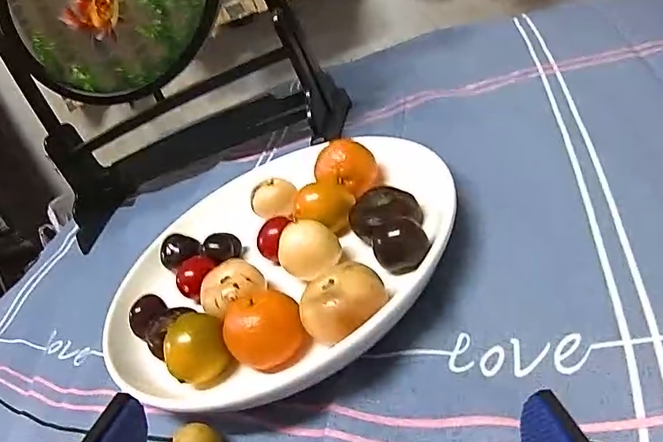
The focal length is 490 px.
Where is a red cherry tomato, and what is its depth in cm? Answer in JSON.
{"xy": [270, 233], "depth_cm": 32.4}
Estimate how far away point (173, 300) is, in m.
0.357
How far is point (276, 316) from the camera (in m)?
0.245
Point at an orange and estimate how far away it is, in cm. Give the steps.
Location: (266, 337)
Opposite edges: (225, 344), (299, 319)
Size in pixels = √((299 − 225)² + (344 − 319)²) = 78 px
Real size ≈ 4.2 cm
Distance from the camera = focal length × real size ÷ size in pixels = 490 × 4.2 ÷ 78 = 26.4 cm
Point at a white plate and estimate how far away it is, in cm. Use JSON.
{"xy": [407, 165], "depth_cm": 33.2}
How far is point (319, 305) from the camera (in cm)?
23.5
